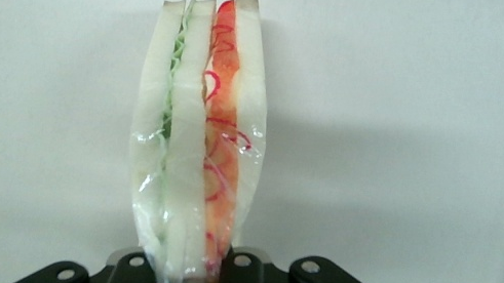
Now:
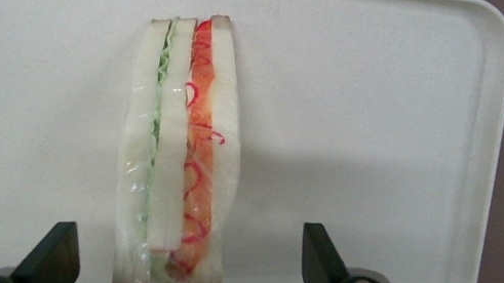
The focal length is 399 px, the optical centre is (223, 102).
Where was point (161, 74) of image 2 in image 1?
moved
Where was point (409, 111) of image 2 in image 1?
[479, 88]
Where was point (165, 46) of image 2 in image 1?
moved
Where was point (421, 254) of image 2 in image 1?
[484, 229]
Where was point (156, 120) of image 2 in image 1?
moved
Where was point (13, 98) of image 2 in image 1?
[93, 77]
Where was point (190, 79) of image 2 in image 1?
moved
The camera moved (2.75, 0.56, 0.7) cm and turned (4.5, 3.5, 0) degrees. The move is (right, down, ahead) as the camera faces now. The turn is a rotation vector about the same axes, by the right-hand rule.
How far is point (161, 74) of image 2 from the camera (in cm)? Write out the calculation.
In image 1: it moved, so can't triangulate
Depth ~ 18.2 cm
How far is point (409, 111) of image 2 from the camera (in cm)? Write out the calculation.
In image 1: (479, 88)
Lens distortion: small
With the camera's turn undone = (479, 88) rotated by (-4.5, -3.5, 0) degrees = (446, 119)
Disparity in x = 446 - 409 = 37 px
Pixels from centre = 446 - 223 = 223 px
Depth = (focal length * move right - pixels from centre * move ahead) / disparity = (399 * 2.75 - 223 * 0.7) / 37 = (1097.25 - 156.1) / 37 = 941.15 / 37 = 25.4 cm
